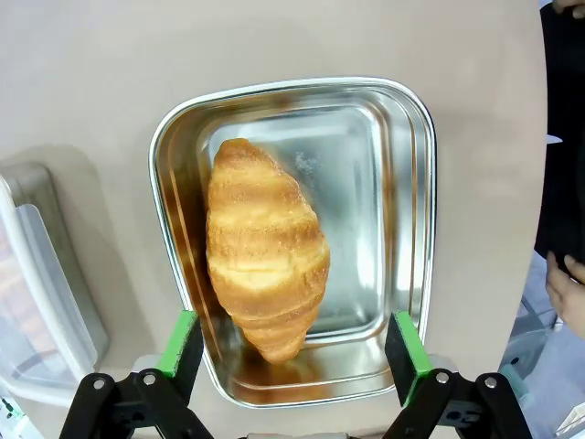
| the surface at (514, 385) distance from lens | 815mm |
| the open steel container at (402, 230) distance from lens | 181mm |
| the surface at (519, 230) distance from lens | 211mm |
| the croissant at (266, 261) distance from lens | 161mm |
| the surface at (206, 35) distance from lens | 163mm |
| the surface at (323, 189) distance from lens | 198mm |
